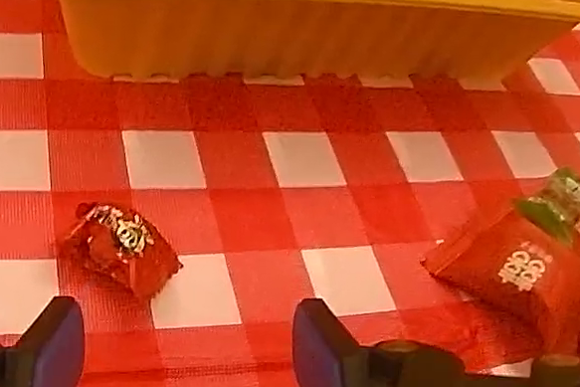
If you moved each item into the custom-cut foam slot meant for the other, which would refuse to go in, the orange tray seen at (311, 42) or the lone red candy seen at (119, 251)?
The orange tray

If the robot must push one through a tight opening, which is the riskier choice, the orange tray seen at (311, 42) or the lone red candy seen at (119, 251)?
The orange tray

